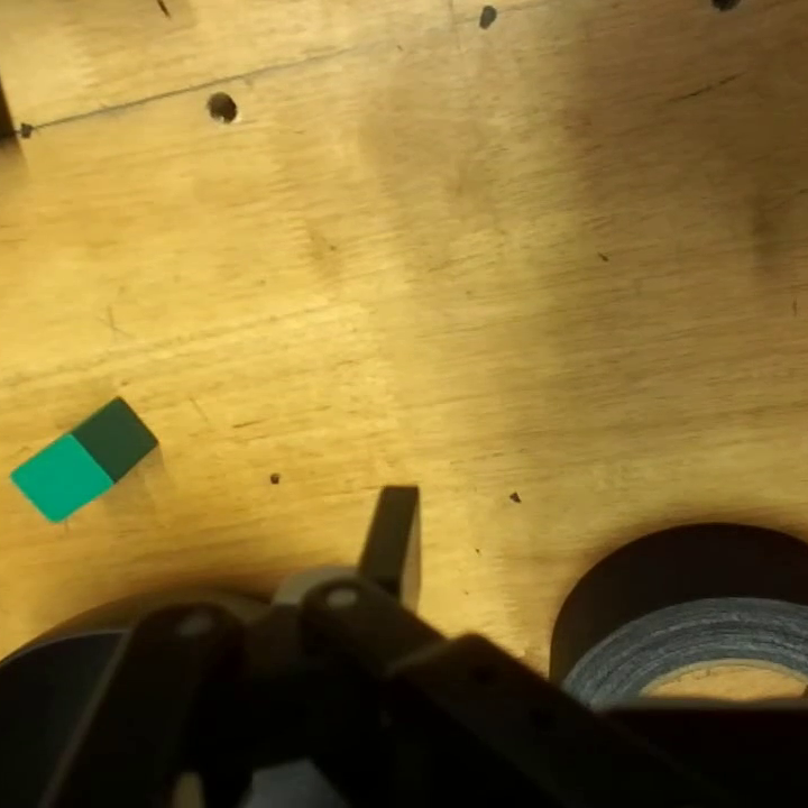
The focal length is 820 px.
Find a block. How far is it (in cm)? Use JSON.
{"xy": [89, 458], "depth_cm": 28.3}
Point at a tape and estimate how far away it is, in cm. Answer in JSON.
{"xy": [713, 593], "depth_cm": 26.5}
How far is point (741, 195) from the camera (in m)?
0.259
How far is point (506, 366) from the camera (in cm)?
28.9
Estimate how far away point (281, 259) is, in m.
0.283
